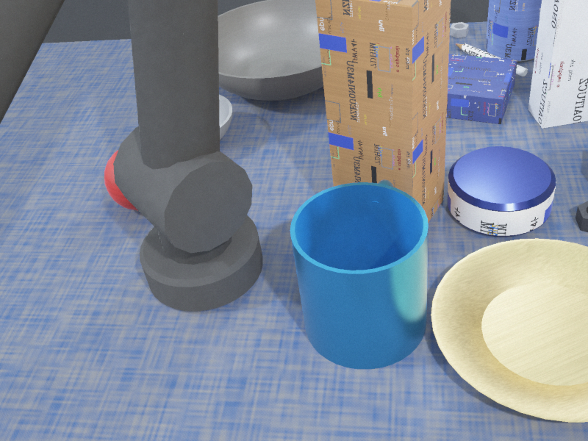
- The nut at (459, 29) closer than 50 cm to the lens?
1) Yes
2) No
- 2) No
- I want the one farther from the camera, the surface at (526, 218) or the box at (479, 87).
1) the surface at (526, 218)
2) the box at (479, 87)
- 2) the box at (479, 87)
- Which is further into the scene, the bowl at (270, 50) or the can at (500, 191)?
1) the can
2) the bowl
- 2) the bowl
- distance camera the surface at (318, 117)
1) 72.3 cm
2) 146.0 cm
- 1) 72.3 cm
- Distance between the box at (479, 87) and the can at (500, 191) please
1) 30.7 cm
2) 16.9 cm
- 2) 16.9 cm
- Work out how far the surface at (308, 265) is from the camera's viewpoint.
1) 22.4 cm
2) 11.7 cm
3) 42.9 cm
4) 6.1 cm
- 3) 42.9 cm
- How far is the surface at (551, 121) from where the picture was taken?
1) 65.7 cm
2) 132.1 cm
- 1) 65.7 cm
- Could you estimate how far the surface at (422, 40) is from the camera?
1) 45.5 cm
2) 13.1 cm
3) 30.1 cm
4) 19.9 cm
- 1) 45.5 cm
